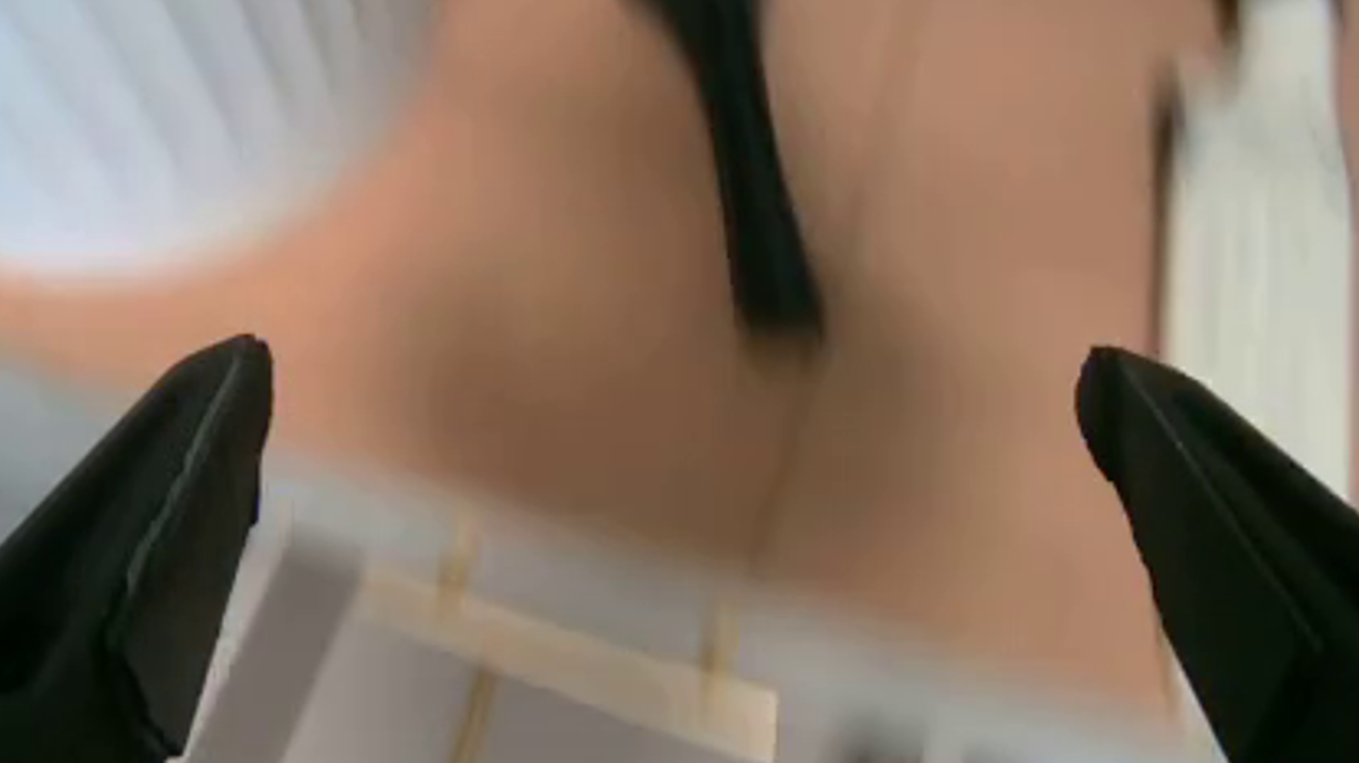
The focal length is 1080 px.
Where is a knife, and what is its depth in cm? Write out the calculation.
Pixel: (1265, 175)
Edge pixels: (1157, 153), (1344, 153)
Apparent span = 1344 - 1157 = 187 px
Actual span: about 5.8 cm
Distance from the camera = focal length * actual span / apparent span = 1080 * 5.8 / 187 = 33.5 cm
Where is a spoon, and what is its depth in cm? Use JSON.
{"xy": [725, 109], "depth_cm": 31.0}
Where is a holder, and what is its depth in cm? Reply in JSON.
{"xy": [119, 11], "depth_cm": 21.5}
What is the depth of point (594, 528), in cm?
27.5
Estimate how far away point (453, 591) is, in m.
0.40
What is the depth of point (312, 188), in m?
0.30
